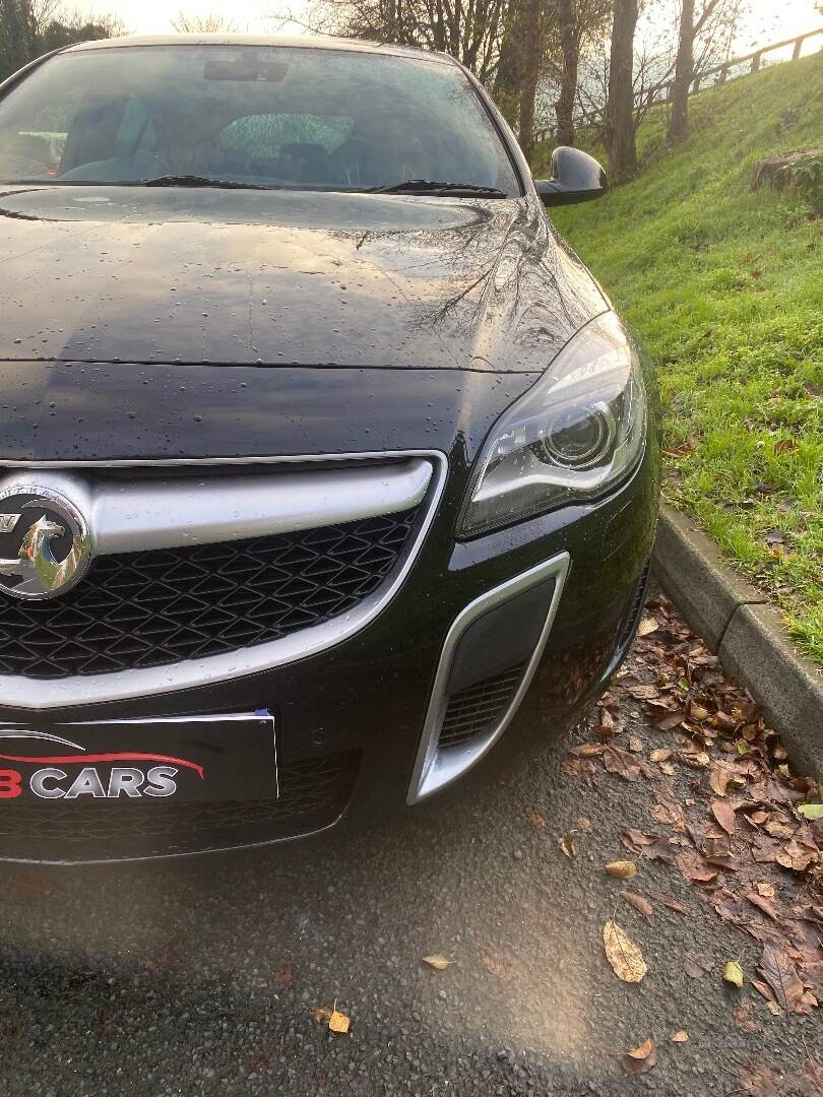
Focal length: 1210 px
1. Tell me which of the headlight lens at pixel (563, 434) and the car roof at pixel (272, 40) is more distant from the lens.
The car roof.
2. Checking: how far is the surface at (116, 420) from my camera right now?
Approx. 1.76 meters.
3. How far does the windshield wiper at pixel (438, 189) lie from the point of view of this shot?
Approx. 2.94 meters.
4. The surface at (89, 723) — depth?
Approx. 1.76 meters.
5. I need the actual distance from the windshield wiper at pixel (438, 189) to the headlight lens at pixel (563, 434), not the on-screen one.
Approx. 1.21 meters.
6. How far away does the surface at (156, 691) sit from the point where this was shot?
Approx. 1.76 meters.
7. Say how far the car roof at pixel (272, 40) is from the surface at (156, 691).
Approx. 2.35 meters.
8. Would you say the surface at (24, 453) lies more than 0.9 meters from where the camera is? Answer yes or no.
Yes.
